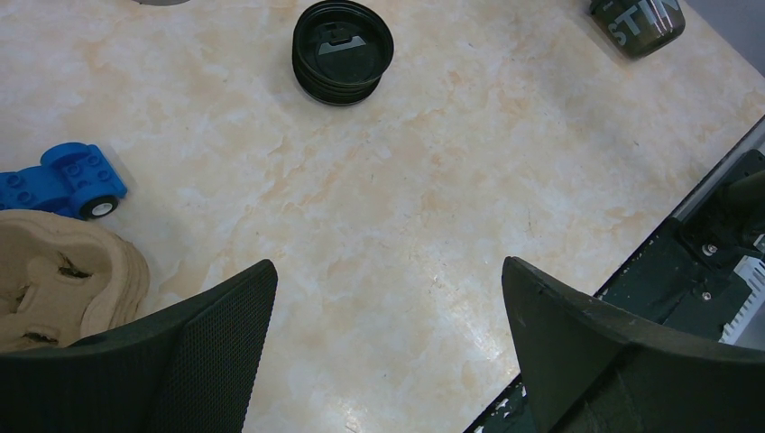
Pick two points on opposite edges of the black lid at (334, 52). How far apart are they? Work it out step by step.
Real span ≈ 9.4 cm
Edge pixels: (292, 52), (392, 52)
Apparent span = 392 - 292 = 100 px
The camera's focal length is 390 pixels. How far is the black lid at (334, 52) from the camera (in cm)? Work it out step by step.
Depth = focal length × real span / apparent span = 390 × 9.4 / 100 = 36.7 cm
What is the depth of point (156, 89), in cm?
37.3
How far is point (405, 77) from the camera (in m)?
0.437
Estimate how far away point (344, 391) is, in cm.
32.0
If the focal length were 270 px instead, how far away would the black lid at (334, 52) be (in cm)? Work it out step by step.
Depth = focal length × real span / apparent span = 270 × 9.4 / 100 = 25.4 cm
